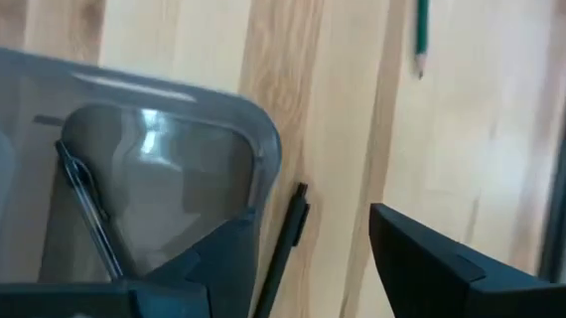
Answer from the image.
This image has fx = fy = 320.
**Question:** Does the camera see the spot at pixel x=391, y=166 at a greater distance than the spot at pixel x=405, y=234? Reply YES or NO.
**Answer:** YES

**Question:** I want to know how far the spot at pixel x=15, y=97 is from the camera.
**Answer:** 196 mm

**Question:** Which is further into the scene, the spot at pixel x=396, y=150 or the spot at pixel x=212, y=292?
**Answer:** the spot at pixel x=396, y=150

**Question:** How far from the spot at pixel x=396, y=150 is the spot at pixel x=355, y=202?
**Answer:** 46 mm

**Question:** Along the viewing direction, how far away is the spot at pixel x=16, y=21?
**Answer:** 195 mm

**Question:** Tell me the distance from the camera to the spot at pixel x=355, y=202.
**Answer:** 221 mm

**Question:** Give the 3D distance separating the spot at pixel x=15, y=97 and the spot at pixel x=391, y=166.
**Answer:** 245 mm

